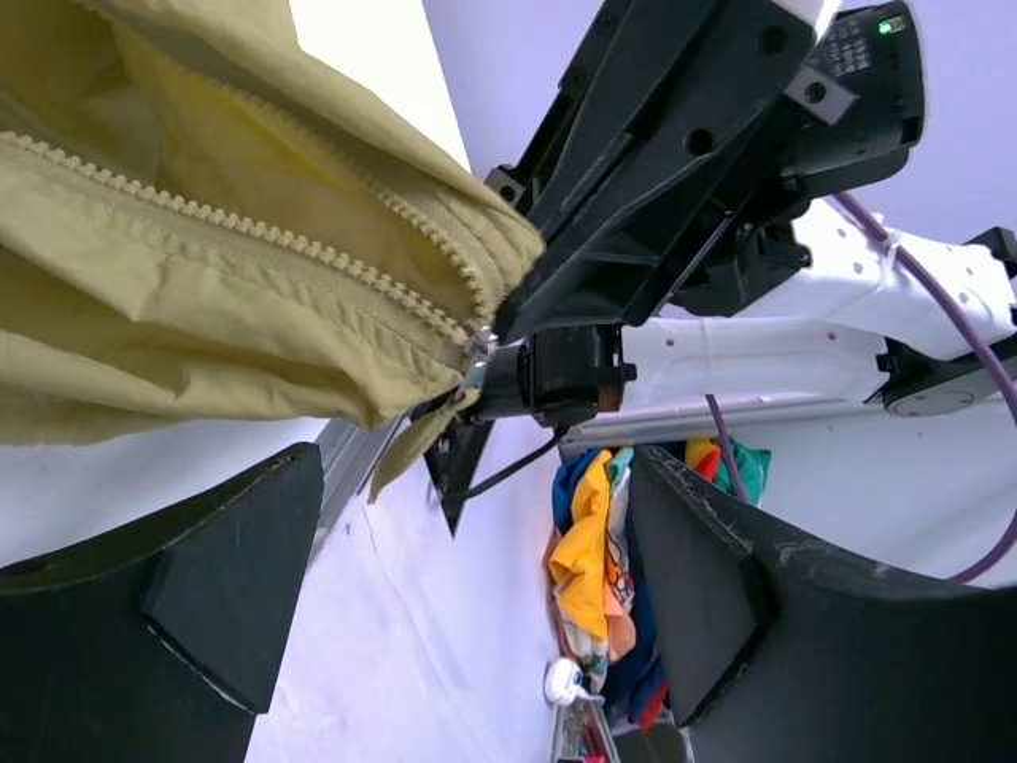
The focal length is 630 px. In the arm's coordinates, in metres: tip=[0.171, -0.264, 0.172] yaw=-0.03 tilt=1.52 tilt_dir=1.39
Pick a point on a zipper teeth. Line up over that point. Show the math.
Zipper teeth: at (124, 186)
Where the gripper would land: (11, 522)
Offset right in the picture ~ -0.069 m (measured in the arm's xy plane; from this camera angle, the point appears right of the landing spot)
Offset up in the picture ~ 0.038 m
Picture right, in the arm's axes = (cos(yaw), sin(yaw)) = (cos(-0.03), sin(-0.03)) = (1.000, -0.030)
Picture up, in the arm's axes = (-sin(yaw), cos(yaw)) = (0.030, 1.000)
Move = offset right * picture right + offset up * picture up = -0.069 * (1.000, -0.030) + 0.038 * (0.030, 1.000) = (-0.068, 0.040) m
Target = tip + move = (0.171, -0.264) + (-0.068, 0.040) = (0.103, -0.224) m
Length of the move = sqrt((-0.068)**2 + 0.040**2) = 0.079 m
Lined up before the move (within 0.02 m)? 0.079 >= 0.02, so no
